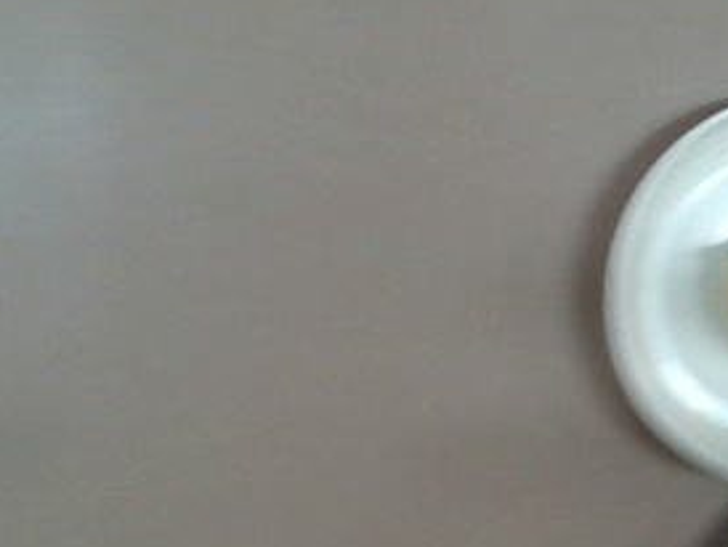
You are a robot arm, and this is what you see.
[request] Would the spot at x=503, y=229 be more than 200 millimeters from the camera in this shot? True or false?
[reply] true
[request] Would the spot at x=144, y=325 be more than 270 millimeters from the camera in this shot? True or false?
[reply] true
[request] Would the spot at x=657, y=14 be more than 700 millimeters from the camera in this shot? True or false?
[reply] false
[request] Would the spot at x=532, y=349 be more than 900 millimeters from the camera in this shot? True or false?
[reply] false
[request] Would the spot at x=325, y=367 be more than 360 millimeters from the camera in this shot? True or false?
[reply] true
[request] Would the spot at x=3, y=383 be more than 1000 millimeters from the camera in this shot? True or false?
[reply] false
[request] Camera distance of the spot at x=553, y=288?
[reply] Roughly 510 millimeters.
